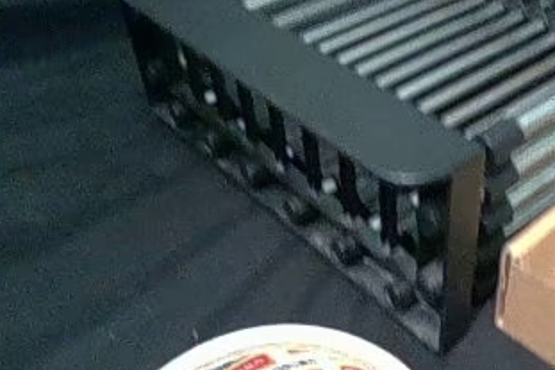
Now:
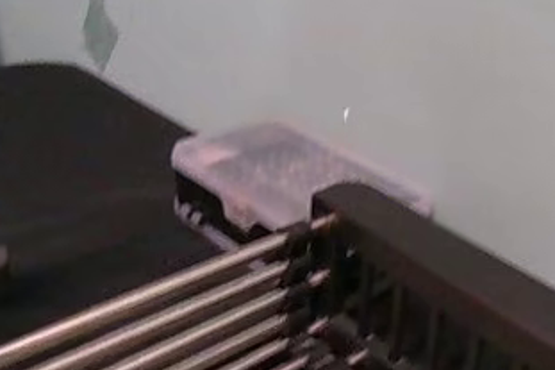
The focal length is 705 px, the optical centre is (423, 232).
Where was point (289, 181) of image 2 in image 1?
out of view
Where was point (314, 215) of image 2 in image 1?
out of view
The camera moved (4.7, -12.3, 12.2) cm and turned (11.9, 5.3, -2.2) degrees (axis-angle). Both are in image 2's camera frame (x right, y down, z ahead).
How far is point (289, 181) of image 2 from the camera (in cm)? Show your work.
Same point in image 1: out of view, so can't triangulate
Depth ≈ 43.6 cm
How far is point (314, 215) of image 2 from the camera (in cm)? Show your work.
Same point in image 1: out of view, so can't triangulate
Depth ≈ 34.4 cm
